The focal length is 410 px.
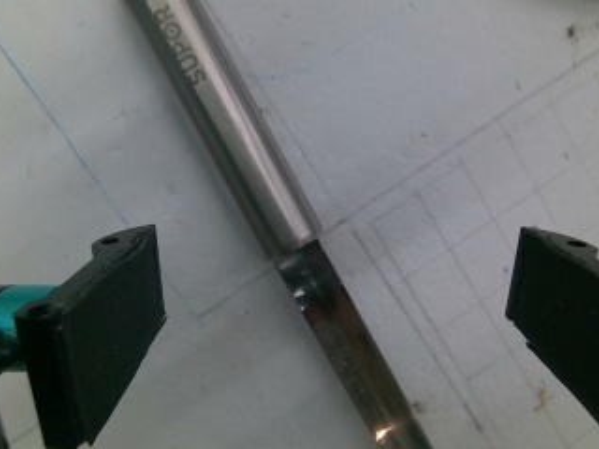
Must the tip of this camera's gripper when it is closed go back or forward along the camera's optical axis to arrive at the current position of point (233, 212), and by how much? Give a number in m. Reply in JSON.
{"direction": "forward", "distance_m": 0.026}

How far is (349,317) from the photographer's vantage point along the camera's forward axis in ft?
0.463

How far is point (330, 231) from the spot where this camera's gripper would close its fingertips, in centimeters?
3.0

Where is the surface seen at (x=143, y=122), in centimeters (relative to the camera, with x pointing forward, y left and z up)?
(13.4, 5.2, 3.4)

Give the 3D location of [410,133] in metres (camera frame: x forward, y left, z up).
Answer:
(0.143, -0.039, 0.032)

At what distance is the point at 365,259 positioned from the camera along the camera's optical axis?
14.5 centimetres

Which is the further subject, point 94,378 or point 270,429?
point 270,429

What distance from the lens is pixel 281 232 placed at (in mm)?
126

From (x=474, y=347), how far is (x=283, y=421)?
0.249 feet

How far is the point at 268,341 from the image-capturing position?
144 millimetres

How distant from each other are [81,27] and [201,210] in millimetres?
71

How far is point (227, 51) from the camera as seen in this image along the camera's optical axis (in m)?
0.133

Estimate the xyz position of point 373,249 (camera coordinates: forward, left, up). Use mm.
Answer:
(145, -26, -9)

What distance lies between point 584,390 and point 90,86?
15.4 centimetres

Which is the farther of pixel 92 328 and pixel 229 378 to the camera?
pixel 229 378

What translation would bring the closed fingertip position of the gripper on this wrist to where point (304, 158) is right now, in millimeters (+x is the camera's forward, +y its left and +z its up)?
(26, 7, 30)

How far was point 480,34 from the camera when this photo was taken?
14.2cm

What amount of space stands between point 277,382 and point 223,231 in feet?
0.191

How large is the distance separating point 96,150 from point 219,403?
0.098 meters

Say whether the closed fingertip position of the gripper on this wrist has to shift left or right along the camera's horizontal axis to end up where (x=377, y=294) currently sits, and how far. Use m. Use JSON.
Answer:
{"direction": "right", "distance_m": 0.020}

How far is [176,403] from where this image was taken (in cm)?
14.4

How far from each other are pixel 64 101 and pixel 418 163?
0.121 metres

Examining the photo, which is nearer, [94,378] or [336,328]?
[94,378]

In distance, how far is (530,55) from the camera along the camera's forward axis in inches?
5.68

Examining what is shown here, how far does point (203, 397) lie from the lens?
0.473 feet
